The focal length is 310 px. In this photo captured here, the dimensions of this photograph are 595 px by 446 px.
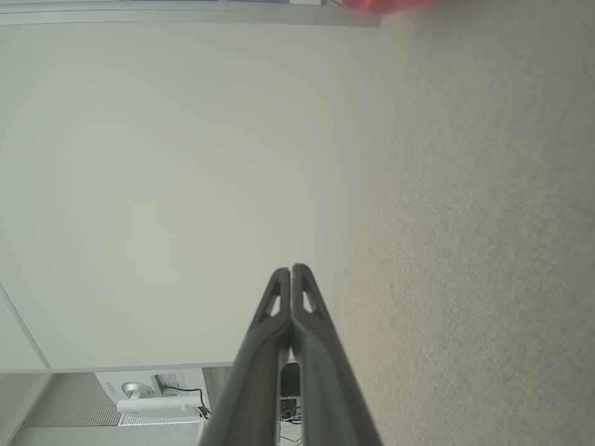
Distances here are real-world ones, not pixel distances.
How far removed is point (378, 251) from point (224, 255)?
0.554m

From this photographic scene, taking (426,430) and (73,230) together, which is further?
(73,230)

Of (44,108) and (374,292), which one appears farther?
(44,108)

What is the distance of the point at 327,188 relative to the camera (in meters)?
0.740

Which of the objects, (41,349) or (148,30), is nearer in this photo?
(148,30)

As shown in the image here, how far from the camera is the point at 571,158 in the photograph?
12.6 centimetres

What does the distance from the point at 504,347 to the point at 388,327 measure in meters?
0.157

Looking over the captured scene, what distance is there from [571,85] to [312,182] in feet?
2.005

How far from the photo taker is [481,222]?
0.580ft

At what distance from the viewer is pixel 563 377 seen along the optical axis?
124mm

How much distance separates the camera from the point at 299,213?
2.513 ft

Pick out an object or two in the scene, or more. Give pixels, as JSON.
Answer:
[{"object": "garment", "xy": [382, 4]}]

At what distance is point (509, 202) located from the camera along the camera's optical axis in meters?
0.157

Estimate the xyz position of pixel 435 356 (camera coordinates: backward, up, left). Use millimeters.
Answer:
(-218, -98, -101)

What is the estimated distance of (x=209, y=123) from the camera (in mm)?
653

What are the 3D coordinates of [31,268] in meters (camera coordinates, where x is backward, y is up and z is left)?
(-0.754, -0.118, 0.694)

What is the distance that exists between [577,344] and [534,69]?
123 millimetres

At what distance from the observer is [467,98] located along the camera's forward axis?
0.193 meters
